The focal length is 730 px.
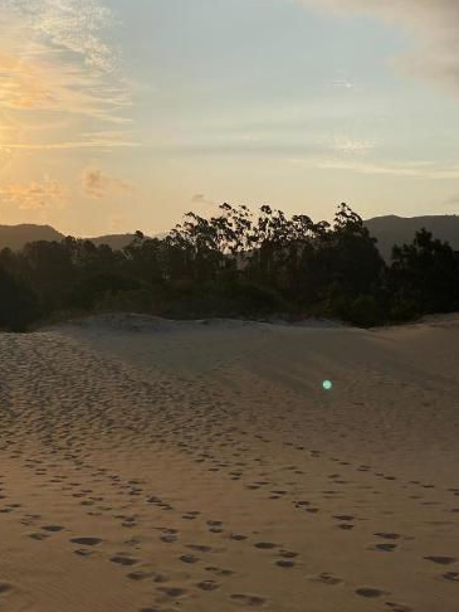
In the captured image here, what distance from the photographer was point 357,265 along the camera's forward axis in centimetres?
6796

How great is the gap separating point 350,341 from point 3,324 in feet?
65.0

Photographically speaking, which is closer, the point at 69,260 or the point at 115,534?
the point at 115,534

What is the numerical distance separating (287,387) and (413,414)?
3362 mm

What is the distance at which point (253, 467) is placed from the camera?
1093 cm

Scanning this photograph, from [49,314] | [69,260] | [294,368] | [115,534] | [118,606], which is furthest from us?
[69,260]

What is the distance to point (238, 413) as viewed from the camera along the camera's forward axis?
52.3 feet

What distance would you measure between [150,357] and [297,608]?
1664cm

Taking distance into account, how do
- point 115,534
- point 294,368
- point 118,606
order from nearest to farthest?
point 118,606 → point 115,534 → point 294,368

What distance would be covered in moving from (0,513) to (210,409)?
8.85 metres

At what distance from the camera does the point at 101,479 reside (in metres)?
9.80

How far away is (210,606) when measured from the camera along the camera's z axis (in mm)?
5173

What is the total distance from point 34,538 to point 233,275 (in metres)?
41.4

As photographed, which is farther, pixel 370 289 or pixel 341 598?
pixel 370 289

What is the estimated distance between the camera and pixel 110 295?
3589cm

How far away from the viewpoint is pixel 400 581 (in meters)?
5.94

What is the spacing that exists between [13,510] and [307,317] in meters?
25.1

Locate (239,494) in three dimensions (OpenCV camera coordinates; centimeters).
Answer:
(10, 226, 903)

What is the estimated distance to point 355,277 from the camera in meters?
67.2

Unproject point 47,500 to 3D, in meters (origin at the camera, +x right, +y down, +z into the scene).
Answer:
(-2.08, 2.21, 8.29)

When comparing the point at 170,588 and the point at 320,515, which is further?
the point at 320,515

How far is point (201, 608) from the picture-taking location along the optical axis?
5.12m

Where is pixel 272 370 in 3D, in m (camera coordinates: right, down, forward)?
(1.13, 1.77, 20.47)
